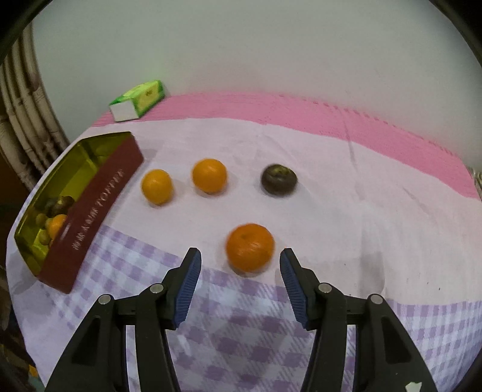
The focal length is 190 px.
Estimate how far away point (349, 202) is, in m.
0.181
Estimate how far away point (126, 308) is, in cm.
6.4
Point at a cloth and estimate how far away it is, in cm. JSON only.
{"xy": [384, 210], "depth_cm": 17.0}
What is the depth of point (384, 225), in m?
0.159
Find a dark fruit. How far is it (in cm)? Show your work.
Pixel: (278, 178)
Edges: (262, 174), (294, 187)
Size in the image = √((294 − 262)² + (187 − 174)²) = 35 px
Physical size ≈ 3.6 cm
Distance = focal length × physical size ÷ size in the image = 190 × 3.6 ÷ 35 = 19.5 cm
